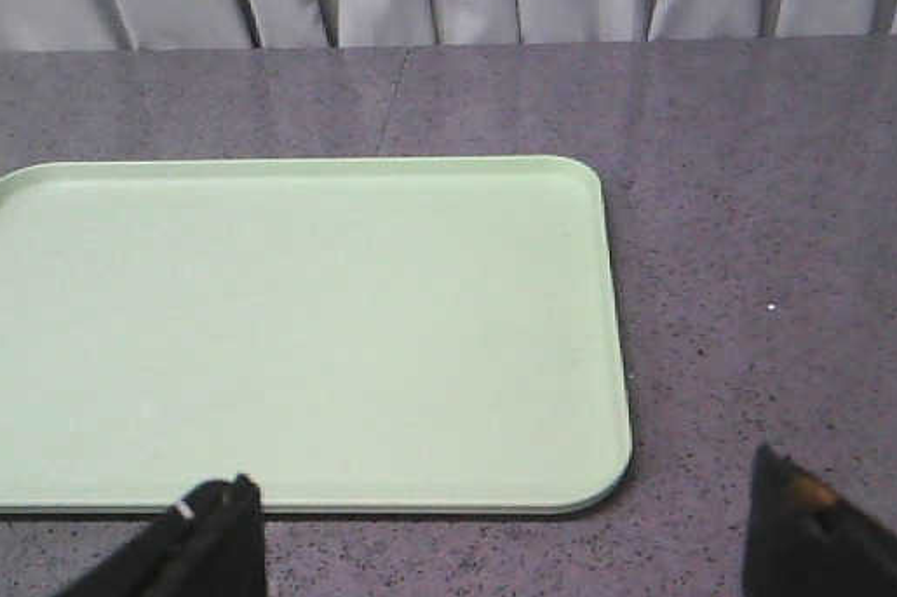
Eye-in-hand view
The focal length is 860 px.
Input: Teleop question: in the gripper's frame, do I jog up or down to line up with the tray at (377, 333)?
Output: down
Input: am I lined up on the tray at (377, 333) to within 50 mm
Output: No.
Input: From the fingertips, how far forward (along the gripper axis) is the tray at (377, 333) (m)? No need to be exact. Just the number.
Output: 0.30
